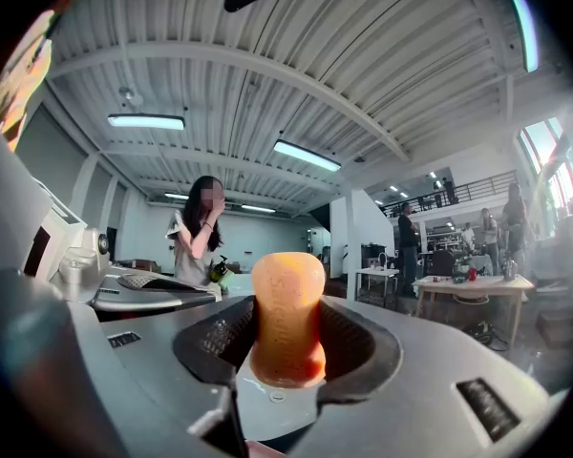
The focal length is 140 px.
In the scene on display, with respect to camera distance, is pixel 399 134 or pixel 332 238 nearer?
pixel 399 134

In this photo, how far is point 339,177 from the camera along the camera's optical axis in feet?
11.788

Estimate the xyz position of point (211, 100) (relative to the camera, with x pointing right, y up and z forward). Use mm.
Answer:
(-1058, 1797, 1497)

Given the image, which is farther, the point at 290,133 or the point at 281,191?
the point at 281,191

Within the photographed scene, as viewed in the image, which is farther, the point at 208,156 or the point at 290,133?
the point at 208,156

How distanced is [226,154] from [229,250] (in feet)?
12.245

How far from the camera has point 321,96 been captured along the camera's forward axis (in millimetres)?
1320

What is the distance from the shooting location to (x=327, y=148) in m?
2.512

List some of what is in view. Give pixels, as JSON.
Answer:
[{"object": "soap", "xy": [288, 315]}]

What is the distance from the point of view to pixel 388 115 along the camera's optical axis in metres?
1.553

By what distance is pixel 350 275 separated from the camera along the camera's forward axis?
3.283 metres

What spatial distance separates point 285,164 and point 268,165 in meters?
0.389

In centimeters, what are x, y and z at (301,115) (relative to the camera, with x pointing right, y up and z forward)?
(21.7, 168.2, 182.1)

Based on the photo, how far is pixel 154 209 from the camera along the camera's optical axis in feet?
14.800

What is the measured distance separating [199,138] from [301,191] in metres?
2.935

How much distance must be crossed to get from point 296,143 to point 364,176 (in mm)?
1914

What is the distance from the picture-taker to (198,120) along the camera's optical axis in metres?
1.822

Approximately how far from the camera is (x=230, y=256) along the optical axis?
5.435 metres
